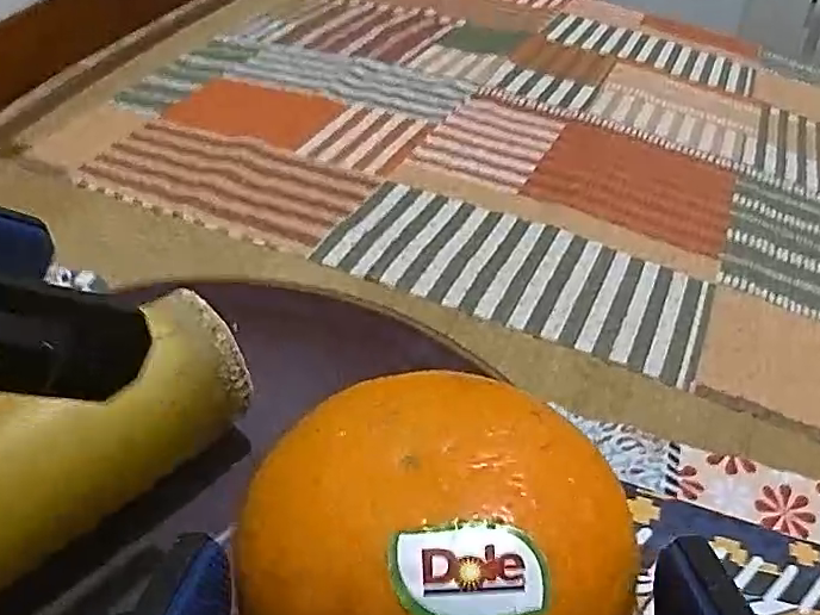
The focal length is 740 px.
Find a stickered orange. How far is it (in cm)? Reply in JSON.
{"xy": [435, 553], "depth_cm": 9.6}
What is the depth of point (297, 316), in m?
0.192
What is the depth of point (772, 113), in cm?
80.7
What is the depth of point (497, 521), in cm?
10.0
